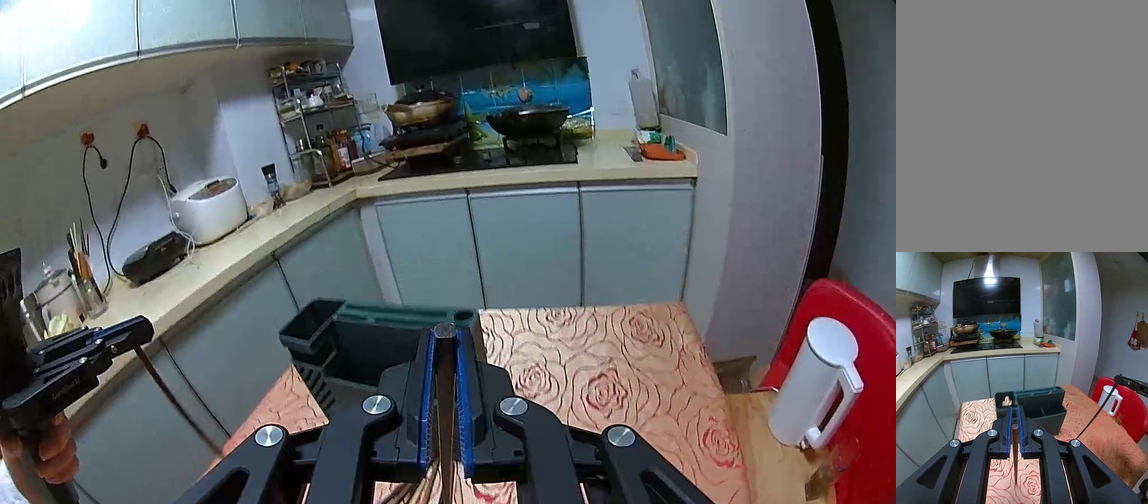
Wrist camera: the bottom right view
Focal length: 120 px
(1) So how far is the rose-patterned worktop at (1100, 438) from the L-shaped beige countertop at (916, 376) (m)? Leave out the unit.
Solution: 1.046
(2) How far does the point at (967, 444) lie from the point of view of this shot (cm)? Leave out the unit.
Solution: 6.4
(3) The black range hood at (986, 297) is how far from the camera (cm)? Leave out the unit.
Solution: 116.3
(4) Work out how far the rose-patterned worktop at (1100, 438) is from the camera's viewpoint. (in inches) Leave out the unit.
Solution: 13.6
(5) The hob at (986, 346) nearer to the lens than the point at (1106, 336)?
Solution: yes
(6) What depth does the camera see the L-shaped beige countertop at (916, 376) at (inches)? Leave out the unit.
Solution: 21.8
